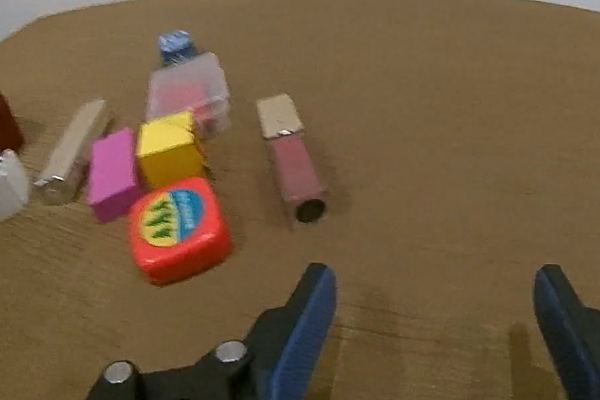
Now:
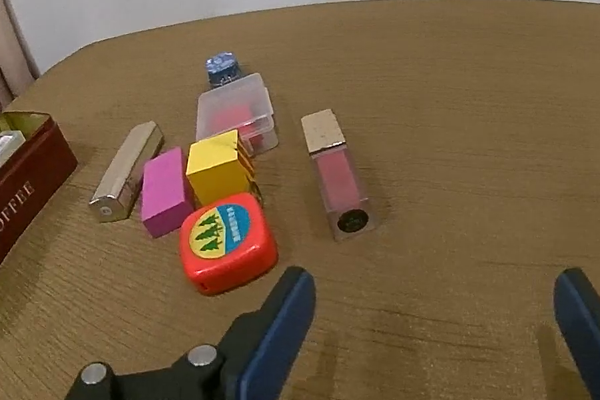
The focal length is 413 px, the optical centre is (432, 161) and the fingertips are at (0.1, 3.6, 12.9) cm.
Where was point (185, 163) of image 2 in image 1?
[136, 144]
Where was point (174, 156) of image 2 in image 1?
[124, 136]
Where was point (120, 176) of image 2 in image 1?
[69, 156]
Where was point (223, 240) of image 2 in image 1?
[175, 227]
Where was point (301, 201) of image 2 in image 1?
[255, 188]
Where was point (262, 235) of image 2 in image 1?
[216, 222]
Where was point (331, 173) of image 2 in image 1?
[289, 160]
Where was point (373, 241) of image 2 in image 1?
[331, 232]
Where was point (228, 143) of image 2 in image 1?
[181, 125]
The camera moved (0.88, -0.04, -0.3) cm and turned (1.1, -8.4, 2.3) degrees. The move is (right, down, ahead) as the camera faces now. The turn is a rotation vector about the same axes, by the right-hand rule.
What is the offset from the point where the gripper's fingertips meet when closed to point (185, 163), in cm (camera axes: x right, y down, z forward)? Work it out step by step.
In image 1: (136, 144)
Lens distortion: too large to triangulate
Estimated depth ≈ 22.7 cm
Right of the camera ≈ -15.6 cm
Down from the camera ≈ 0.1 cm
From the fingertips = (right, down, depth) - fingertips = (-15.6, 0.1, 22.7) - (0.1, 3.6, 12.9) = (-15.7, -3.5, 9.8) cm
Would the fingertips close on that exact spot? no
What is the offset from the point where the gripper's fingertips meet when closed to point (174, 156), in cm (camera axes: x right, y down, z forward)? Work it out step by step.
In image 1: (124, 136)
Lens distortion: too large to triangulate
Estimated depth ≈ 22.6 cm
Right of the camera ≈ -16.4 cm
Down from the camera ≈ -0.4 cm
From the fingertips = (right, down, depth) - fingertips = (-16.4, -0.4, 22.6) - (0.1, 3.6, 12.9) = (-16.5, -4.0, 9.7) cm
Would the fingertips close on that exact spot? no
